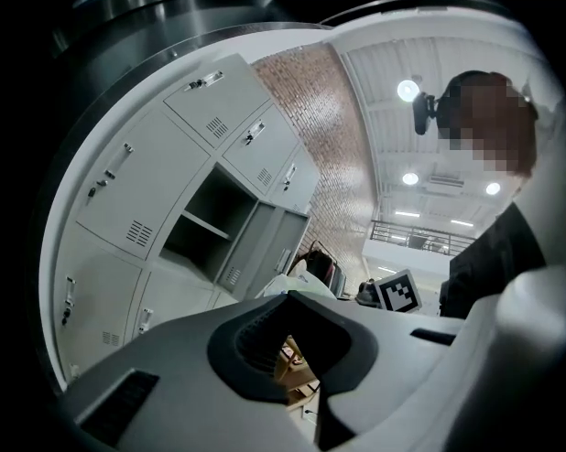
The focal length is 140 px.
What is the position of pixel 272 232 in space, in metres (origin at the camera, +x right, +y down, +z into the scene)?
(-0.042, 0.028, 0.552)

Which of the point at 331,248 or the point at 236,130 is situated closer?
the point at 236,130

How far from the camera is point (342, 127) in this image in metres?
2.003

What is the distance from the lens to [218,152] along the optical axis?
458mm

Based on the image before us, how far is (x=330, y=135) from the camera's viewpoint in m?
1.729

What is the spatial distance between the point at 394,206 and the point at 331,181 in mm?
4858

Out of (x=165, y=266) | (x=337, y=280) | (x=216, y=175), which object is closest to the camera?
(x=165, y=266)

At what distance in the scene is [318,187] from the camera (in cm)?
168.2

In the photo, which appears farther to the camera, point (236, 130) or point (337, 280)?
point (337, 280)

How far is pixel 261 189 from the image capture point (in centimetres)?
62.8

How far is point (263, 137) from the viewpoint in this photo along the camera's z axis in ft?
1.904

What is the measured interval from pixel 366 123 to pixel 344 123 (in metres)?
1.710

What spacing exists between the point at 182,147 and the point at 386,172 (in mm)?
5622

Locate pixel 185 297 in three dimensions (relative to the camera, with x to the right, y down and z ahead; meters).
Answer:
(-0.380, 0.278, 0.440)

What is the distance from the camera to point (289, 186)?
29.88 inches

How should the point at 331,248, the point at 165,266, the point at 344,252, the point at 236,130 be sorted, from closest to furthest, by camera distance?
the point at 165,266 < the point at 236,130 < the point at 331,248 < the point at 344,252

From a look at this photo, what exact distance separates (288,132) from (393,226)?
549.1 centimetres

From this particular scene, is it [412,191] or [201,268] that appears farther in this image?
[412,191]

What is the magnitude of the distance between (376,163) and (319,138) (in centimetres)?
363.3

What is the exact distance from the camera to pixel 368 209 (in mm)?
3935

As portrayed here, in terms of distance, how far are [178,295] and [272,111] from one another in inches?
36.37

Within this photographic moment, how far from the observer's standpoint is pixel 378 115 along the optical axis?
273.1cm

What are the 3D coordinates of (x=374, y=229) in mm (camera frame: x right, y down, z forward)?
(3176, 110, 4283)
